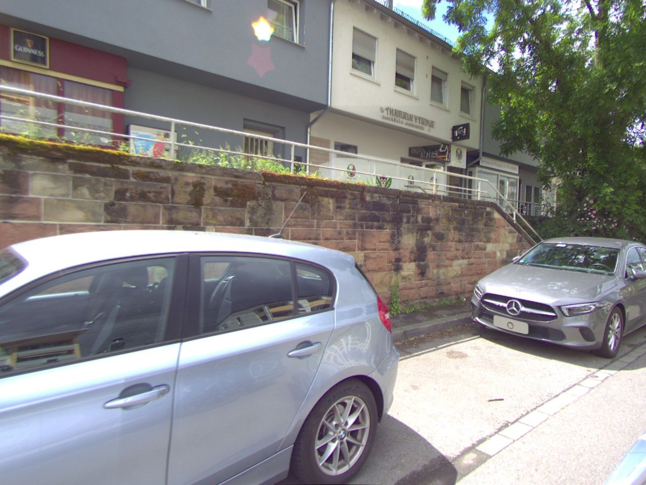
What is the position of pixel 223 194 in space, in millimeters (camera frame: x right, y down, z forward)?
(-1100, -517, 4466)

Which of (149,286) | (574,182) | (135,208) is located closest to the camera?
(149,286)

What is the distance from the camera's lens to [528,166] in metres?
20.5

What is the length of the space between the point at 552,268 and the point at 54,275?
19.3ft

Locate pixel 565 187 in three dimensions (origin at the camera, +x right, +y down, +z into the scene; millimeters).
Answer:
(7759, -1699, 12628)

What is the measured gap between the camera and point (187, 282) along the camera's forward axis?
10.4 ft

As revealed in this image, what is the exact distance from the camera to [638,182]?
37.3 feet

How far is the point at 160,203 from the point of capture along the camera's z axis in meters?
4.07

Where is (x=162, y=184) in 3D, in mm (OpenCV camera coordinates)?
(-1601, -554, 4034)

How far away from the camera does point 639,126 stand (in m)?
11.9

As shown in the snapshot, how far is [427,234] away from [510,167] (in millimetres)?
14333

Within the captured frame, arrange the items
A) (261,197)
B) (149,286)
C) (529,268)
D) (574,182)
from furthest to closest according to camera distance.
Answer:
(574,182) → (529,268) → (261,197) → (149,286)

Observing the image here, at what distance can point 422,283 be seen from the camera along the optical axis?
674 cm

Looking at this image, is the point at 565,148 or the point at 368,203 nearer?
the point at 368,203

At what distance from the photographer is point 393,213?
6.20 m

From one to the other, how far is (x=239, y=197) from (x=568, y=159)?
472 inches

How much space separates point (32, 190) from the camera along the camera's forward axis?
3446 millimetres

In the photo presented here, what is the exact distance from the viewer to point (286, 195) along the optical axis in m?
4.95

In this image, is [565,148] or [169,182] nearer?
[169,182]

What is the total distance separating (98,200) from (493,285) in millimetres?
4774

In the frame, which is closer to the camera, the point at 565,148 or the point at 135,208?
the point at 135,208

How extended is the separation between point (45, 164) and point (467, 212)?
6506 mm

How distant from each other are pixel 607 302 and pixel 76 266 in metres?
5.48
